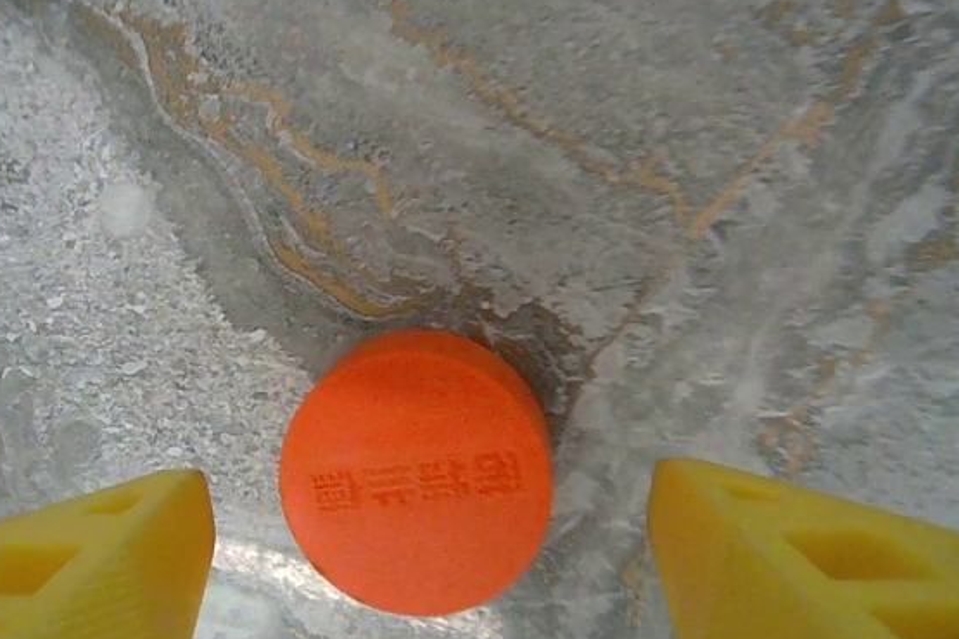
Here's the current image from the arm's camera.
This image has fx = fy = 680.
**With 4 cm more along my pointing direction, would I still be short of the orange cap? Format: JSON**
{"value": false}

